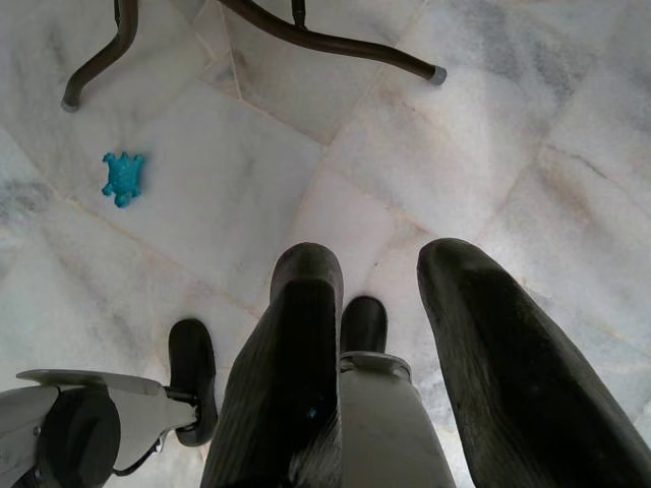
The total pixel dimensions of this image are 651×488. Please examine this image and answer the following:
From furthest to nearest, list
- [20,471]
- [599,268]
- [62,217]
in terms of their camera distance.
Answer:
1. [62,217]
2. [599,268]
3. [20,471]

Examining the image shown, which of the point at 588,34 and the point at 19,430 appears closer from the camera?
the point at 19,430

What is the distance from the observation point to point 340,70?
0.660m

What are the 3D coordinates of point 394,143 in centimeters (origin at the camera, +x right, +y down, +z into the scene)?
(10.6, -15.3, 64.6)

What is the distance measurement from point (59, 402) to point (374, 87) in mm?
574

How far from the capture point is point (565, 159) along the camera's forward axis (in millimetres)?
624

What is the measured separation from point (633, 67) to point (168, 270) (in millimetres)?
788

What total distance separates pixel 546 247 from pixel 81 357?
767mm

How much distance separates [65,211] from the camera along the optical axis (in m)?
0.695

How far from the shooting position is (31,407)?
29.8 centimetres

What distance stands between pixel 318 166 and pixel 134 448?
44.7 cm

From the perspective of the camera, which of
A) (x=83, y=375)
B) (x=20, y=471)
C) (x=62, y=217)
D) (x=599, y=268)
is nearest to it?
(x=20, y=471)

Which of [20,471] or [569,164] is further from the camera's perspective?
[569,164]

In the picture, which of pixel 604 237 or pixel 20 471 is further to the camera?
pixel 604 237

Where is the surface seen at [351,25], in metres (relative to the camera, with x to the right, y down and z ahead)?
(0.041, -0.348, 0.663)

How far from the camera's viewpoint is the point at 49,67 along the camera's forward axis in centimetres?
71.6

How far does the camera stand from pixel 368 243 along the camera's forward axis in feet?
2.107

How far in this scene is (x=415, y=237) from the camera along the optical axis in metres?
0.637

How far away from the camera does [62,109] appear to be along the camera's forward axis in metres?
0.708

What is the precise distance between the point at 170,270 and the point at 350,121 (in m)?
0.378

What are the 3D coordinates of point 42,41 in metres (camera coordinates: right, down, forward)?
(-0.499, -0.352, 0.720)

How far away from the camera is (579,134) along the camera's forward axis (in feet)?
2.047

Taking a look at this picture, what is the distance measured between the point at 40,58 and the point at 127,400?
654 mm
